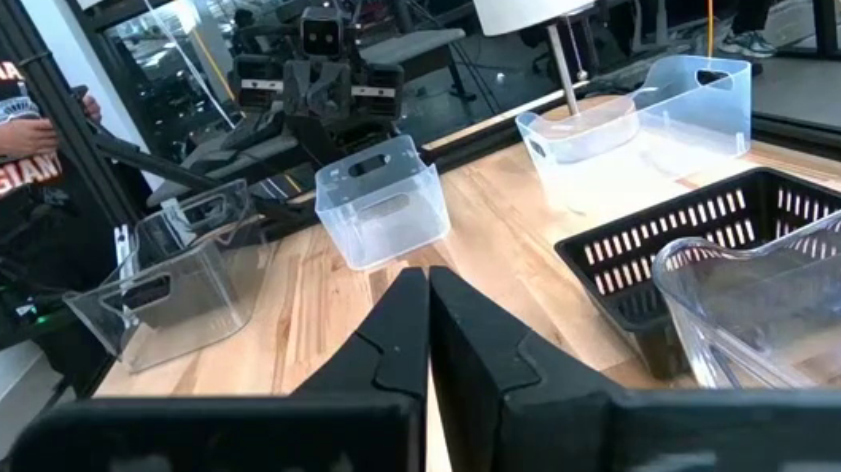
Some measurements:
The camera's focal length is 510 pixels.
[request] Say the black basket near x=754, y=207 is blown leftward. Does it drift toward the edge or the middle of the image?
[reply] The middle
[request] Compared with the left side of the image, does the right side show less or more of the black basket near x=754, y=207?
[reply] More
